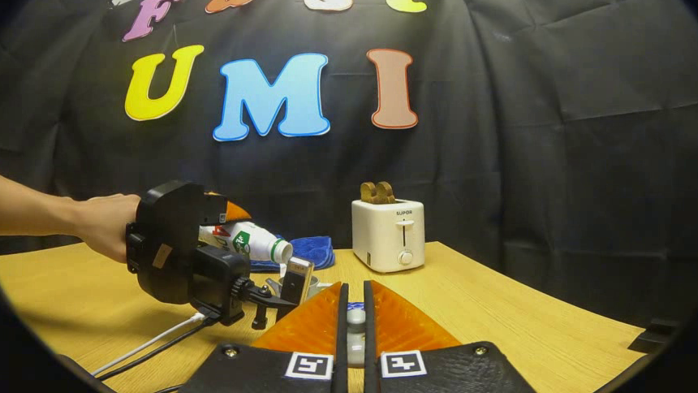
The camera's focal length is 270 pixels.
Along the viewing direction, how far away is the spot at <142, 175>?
66.9 cm

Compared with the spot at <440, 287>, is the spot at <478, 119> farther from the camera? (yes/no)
yes

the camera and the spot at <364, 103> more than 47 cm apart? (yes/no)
yes

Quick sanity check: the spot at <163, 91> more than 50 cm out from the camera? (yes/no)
yes

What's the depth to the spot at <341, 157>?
74.9 cm

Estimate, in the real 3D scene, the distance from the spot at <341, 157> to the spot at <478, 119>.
44.2 cm

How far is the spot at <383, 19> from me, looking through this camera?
75.3 cm

